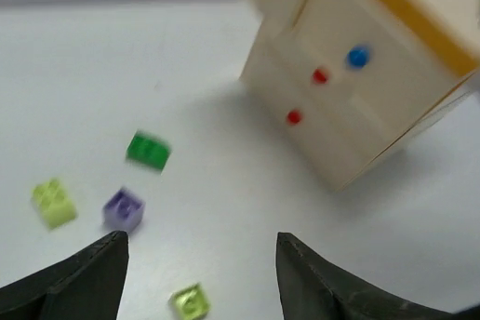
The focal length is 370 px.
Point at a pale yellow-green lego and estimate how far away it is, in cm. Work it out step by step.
Position in the image: (56, 208)
Edge pixels: (43, 183), (64, 223)
Size in the image = √((64 − 43)² + (223 − 183)²) = 45 px
Physical size ≈ 4.8 cm
Depth = focal length × physical size ÷ size in the image = 370 × 4.8 ÷ 45 = 39.5 cm
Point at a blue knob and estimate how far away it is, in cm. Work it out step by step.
Position in the image: (357, 58)
Edge pixels: (358, 46), (358, 69)
Size in the image = 69 − 46 = 23 px
Physical size ≈ 2.0 cm
Depth = focal length × physical size ÷ size in the image = 370 × 2.0 ÷ 23 = 32.2 cm
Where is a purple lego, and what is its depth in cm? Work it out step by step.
Position in the image: (124, 209)
Edge pixels: (111, 226), (136, 196)
Size in the image = √((136 − 111)² + (226 − 196)²) = 39 px
Physical size ≈ 4.4 cm
Depth = focal length × physical size ÷ size in the image = 370 × 4.4 ÷ 39 = 41.7 cm
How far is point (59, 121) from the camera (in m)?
0.453
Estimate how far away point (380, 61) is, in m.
0.313
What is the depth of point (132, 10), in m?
0.564
